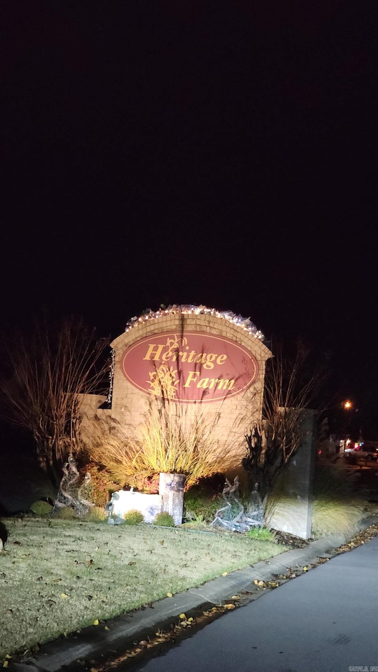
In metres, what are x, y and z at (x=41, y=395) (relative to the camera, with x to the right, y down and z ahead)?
(-3.60, 1.46, 15.63)

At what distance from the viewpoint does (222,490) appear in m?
13.2

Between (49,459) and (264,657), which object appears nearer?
(264,657)

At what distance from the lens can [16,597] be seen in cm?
679

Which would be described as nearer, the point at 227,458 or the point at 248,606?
the point at 248,606

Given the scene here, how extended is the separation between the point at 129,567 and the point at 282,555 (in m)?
3.21

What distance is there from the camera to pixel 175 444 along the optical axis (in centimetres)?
1421

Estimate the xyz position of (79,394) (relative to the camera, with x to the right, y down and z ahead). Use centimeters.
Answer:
(-273, 146, 1593)

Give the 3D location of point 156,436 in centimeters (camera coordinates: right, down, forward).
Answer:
(-73, 228, 1450)

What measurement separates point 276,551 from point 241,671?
5588mm

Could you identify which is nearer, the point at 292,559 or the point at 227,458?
the point at 292,559

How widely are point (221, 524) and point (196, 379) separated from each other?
4.64 meters

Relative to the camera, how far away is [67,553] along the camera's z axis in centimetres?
912

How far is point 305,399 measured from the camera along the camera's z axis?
15289 mm

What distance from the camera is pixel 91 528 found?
11.3m

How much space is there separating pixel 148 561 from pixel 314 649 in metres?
3.52

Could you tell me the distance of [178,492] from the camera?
12422 mm

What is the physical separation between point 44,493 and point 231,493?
194 inches

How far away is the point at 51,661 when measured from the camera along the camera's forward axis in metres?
5.32

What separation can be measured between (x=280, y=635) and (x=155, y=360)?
10.5m

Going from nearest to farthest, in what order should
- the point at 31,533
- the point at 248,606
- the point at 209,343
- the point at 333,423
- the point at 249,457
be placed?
the point at 248,606, the point at 31,533, the point at 249,457, the point at 209,343, the point at 333,423

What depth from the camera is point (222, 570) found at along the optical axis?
886 cm

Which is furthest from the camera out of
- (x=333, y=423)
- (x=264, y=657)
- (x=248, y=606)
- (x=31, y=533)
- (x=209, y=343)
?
(x=333, y=423)
